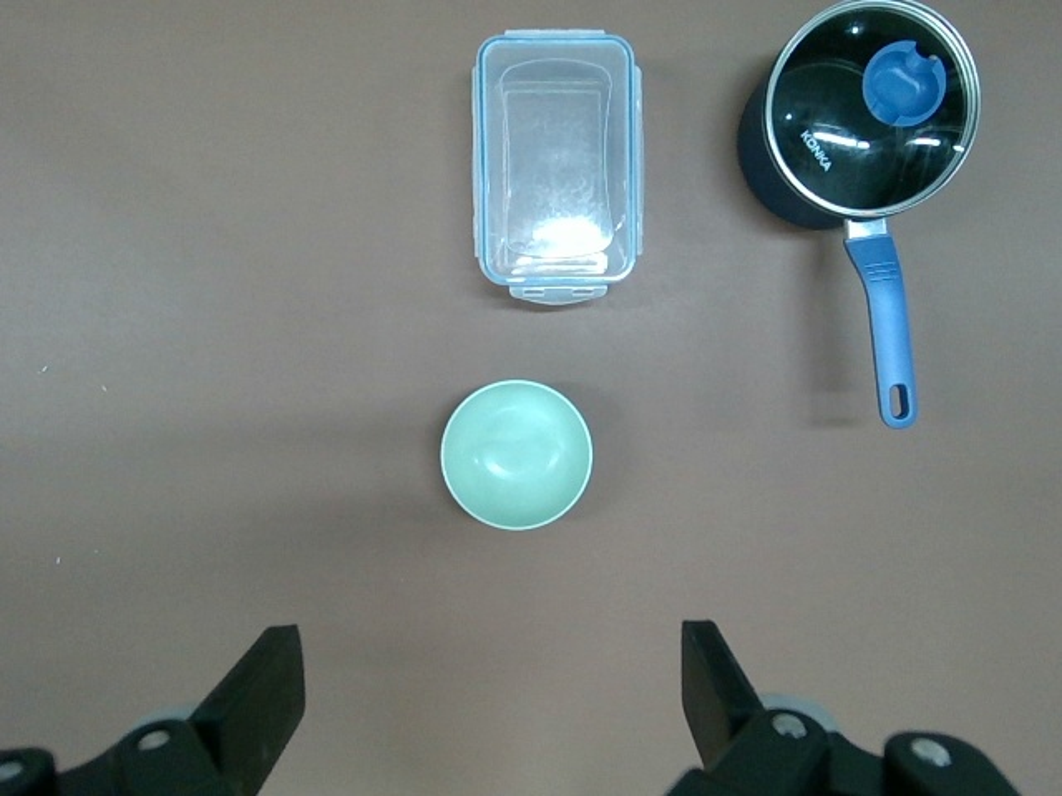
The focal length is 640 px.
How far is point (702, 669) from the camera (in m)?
0.127
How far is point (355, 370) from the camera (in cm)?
60.9
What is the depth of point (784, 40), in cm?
57.9
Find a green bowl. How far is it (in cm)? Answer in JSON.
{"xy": [516, 453], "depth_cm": 61.4}
